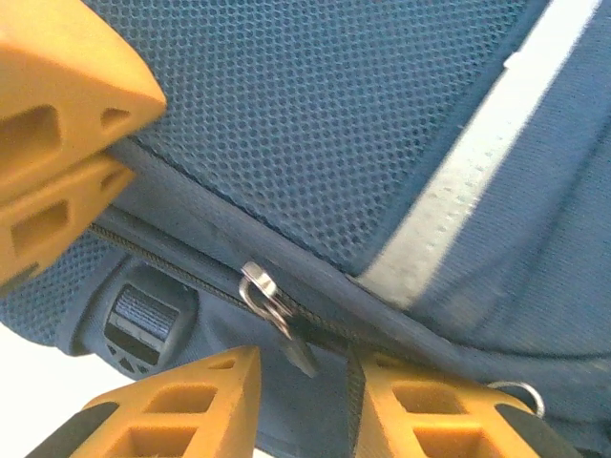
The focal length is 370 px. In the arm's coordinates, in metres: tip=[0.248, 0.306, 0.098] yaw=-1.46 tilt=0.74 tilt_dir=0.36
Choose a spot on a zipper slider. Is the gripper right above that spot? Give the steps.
Zipper slider: pixel (272, 310)
Spot straight below the gripper: (311, 369)
Offset right in the picture ≈ -0.005 m
Offset up in the picture ≈ 0.015 m
Picture right, in the arm's axes = (cos(yaw), sin(yaw)) = (cos(-1.46), sin(-1.46)) = (0.111, -0.994)
Picture up, in the arm's axes = (-sin(yaw), cos(yaw)) = (0.994, 0.111)
Move = offset right × picture right + offset up × picture up = -0.005 × (0.111, -0.994) + 0.015 × (0.994, 0.111) = (0.014, 0.007) m
Target = tip + move = (0.248, 0.306) + (0.014, 0.007) = (0.262, 0.313) m
Distance to move = √(0.014² + 0.007²) = 0.016 m
Lined up (within 0.02 m)? 0.016 < 0.02, so yes
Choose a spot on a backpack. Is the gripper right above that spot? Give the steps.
Backpack: pixel (397, 161)
Spot straight below the gripper: (311, 369)
Offset right in the picture ≈ 0.024 m
Offset up in the picture ≈ 0.045 m
Picture right, in the arm's axes = (cos(yaw), sin(yaw)) = (cos(-1.46), sin(-1.46)) = (0.111, -0.994)
Picture up, in the arm's axes = (-sin(yaw), cos(yaw)) = (0.994, 0.111)
Move = offset right × picture right + offset up × picture up = 0.024 × (0.111, -0.994) + 0.045 × (0.994, 0.111) = (0.047, -0.019) m
Target = tip + move = (0.248, 0.306) + (0.047, -0.019) = (0.295, 0.287) m
Distance to move = √(0.047² + (-0.019)²) = 0.051 m
Lined up (within 0.02 m)? 0.051 ≥ 0.02, so no
